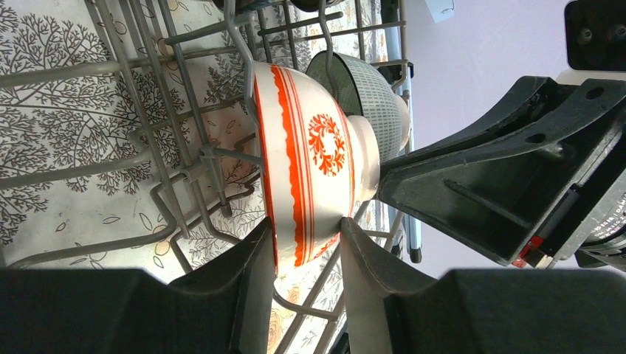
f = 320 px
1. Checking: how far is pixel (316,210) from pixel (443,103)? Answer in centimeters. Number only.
63.4
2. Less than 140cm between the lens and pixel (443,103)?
yes
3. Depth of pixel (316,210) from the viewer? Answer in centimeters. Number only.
13.2
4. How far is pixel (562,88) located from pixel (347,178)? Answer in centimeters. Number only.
14.4
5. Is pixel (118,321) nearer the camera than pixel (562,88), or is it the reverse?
pixel (118,321)
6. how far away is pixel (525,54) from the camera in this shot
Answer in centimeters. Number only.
59.8
